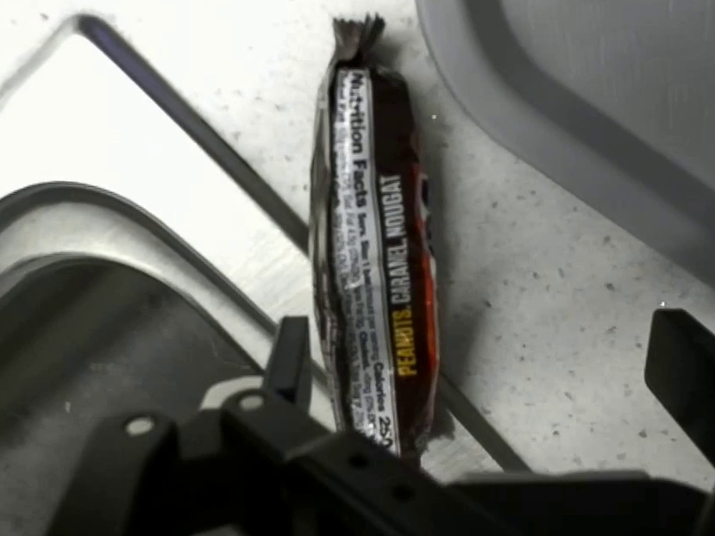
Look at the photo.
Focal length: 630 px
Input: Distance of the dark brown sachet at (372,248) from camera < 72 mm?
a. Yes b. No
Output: b
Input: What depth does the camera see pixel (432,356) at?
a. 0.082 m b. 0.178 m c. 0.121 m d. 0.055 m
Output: b
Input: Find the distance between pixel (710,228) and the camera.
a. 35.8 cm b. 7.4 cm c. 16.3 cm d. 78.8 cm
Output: c
